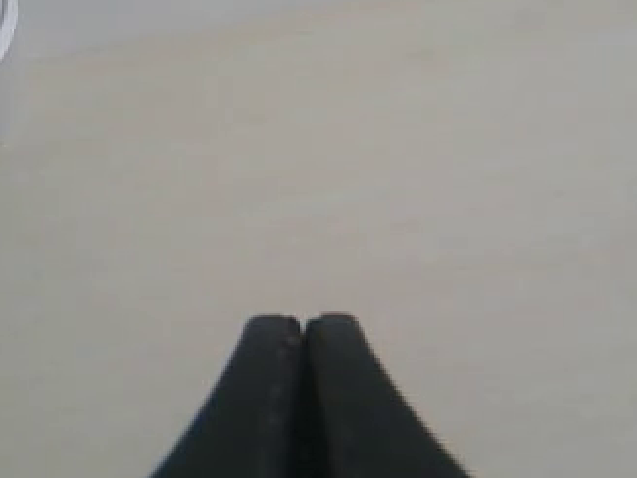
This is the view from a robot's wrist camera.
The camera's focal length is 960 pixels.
What's the distance to point (496, 443) from the camera position? Answer: Roughly 14 inches.
What depth does the camera see point (596, 408) at? Answer: Roughly 14 inches.
distance camera point (512, 316) Answer: Roughly 16 inches.
how far away is point (445, 373) from the camera in this shot Answer: Roughly 15 inches.
Depth estimate for point (46, 147), please. Answer: Roughly 23 inches.
Say which is more distant from the camera: point (193, 310) or point (273, 441). Answer: Point (193, 310).
